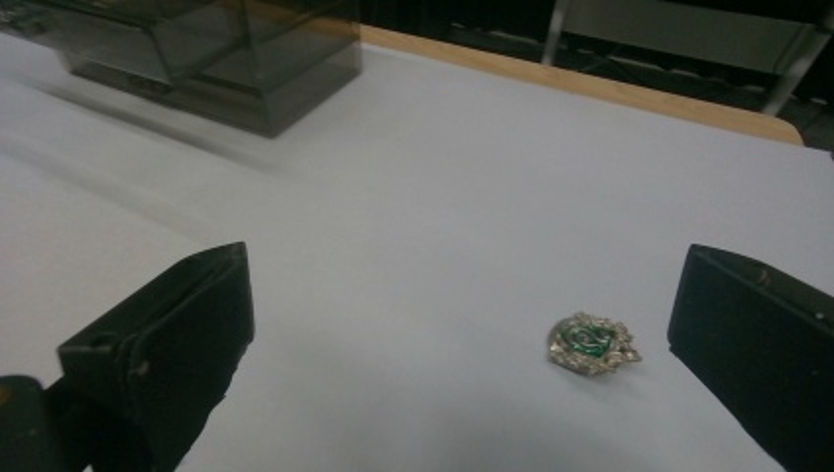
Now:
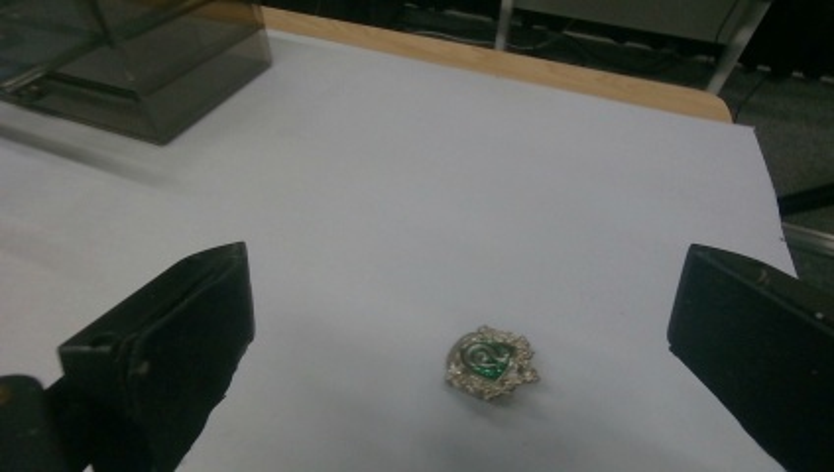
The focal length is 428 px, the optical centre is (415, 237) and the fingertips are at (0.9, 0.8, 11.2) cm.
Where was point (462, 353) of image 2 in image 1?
[563, 334]
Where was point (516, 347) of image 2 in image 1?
[615, 331]
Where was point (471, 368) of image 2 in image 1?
[574, 347]
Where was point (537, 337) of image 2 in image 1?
[630, 326]
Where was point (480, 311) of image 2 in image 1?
[568, 302]
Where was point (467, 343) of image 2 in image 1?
[566, 326]
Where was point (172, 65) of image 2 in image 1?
[287, 68]
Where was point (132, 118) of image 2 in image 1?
[246, 114]
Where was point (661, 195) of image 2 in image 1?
[735, 209]
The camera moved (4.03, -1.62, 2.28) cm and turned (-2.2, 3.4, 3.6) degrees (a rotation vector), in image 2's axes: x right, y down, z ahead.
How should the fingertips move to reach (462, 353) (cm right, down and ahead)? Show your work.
In image 1: (563, 334)
Lens distortion: small
Without the rotation = (563, 334) rotated by (2.2, -3.4, -3.6) degrees = (539, 307)
Shift in x = 539 - 462 = 77 px
Pixels from centre = 539 - 415 = 124 px
Depth = (focal length * move right - pixels from centre * move ahead) / shift = (428 * 4.03 - 124 * 2.28) / 77 = (1724.84 - 282.72) / 77 = 1442.12 / 77 = 18.7 cm
Right of the camera = (x - centre x) * depth / focal length = (462 - 415) * 18.7 / 428 = 2.1 cm
Down from the camera = (y - centre y) * depth / focal length = (353 - 237) * 18.7 / 428 = 5.1 cm
Offset = (right, down, depth) - fingertips = (2.1, 5.1, 18.7) - (0.9, 0.8, 11.2) = (1.2, 4.3, 7.5) cm
Would the fingertips close on that exact spot? no
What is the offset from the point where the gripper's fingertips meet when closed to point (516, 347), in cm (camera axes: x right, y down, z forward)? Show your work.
In image 1: (615, 331)
Lens distortion: small
Without the rotation = (615, 331) rotated by (2.2, -3.4, -3.6) degrees = (588, 300)
Shift in x = 588 - 516 = 72 px
Pixels from centre = 588 - 415 = 173 px
Depth = (focal length * move right - pixels from centre * move ahead) / shift = (428 * 4.03 - 173 * 2.28) / 72 = (1724.84 - 394.44) / 72 = 1330.4 / 72 = 18.5 cm
Right of the camera = (x - centre x) * depth / focal length = (516 - 415) * 18.5 / 428 = 4.4 cm
Down from the camera = (y - centre y) * depth / focal length = (347 - 237) * 18.5 / 428 = 4.8 cm
Offset = (right, down, depth) - fingertips = (4.4, 4.8, 18.5) - (0.9, 0.8, 11.2) = (3.5, 4.0, 7.3) cm
Would the fingertips close on that exact spot? no
